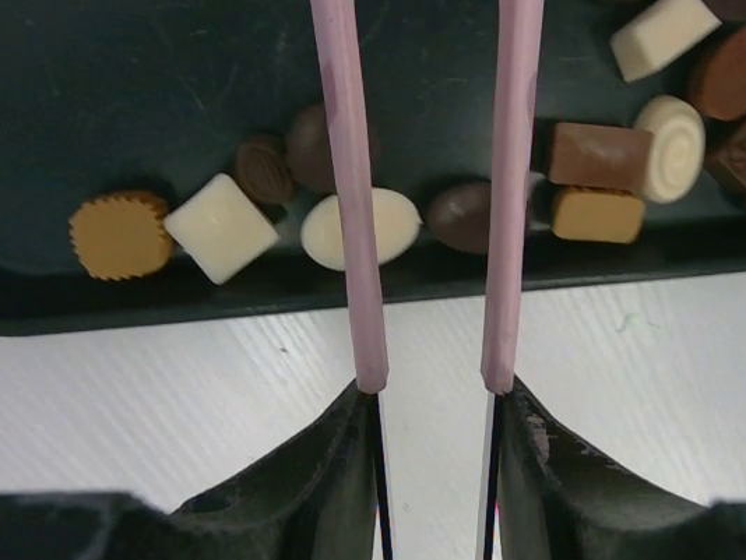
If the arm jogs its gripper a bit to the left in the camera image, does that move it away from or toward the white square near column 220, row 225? toward
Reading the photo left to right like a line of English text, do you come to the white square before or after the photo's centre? before
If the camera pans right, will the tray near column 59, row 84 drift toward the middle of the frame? no
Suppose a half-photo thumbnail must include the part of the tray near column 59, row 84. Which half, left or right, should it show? left
